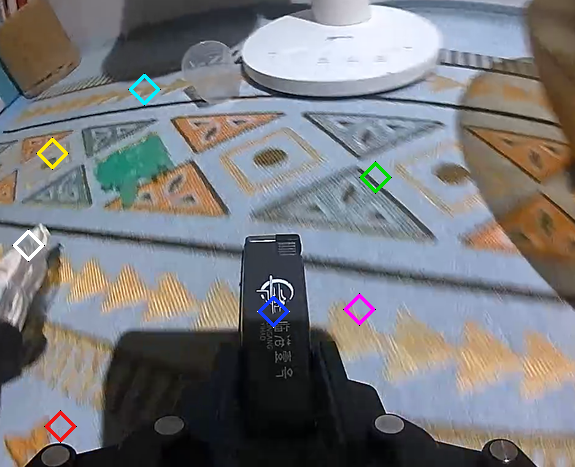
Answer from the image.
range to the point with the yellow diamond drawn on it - 11.0 inches
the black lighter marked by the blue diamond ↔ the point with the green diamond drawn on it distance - 3.7 inches
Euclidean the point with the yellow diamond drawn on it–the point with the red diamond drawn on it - 9.5 inches
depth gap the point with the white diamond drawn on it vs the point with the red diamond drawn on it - 1.4 inches
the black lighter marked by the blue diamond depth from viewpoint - 5.1 inches
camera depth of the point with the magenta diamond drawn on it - 5.7 inches
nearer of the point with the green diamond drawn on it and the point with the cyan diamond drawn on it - The point with the green diamond drawn on it
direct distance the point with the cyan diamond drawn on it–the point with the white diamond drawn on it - 7.8 inches
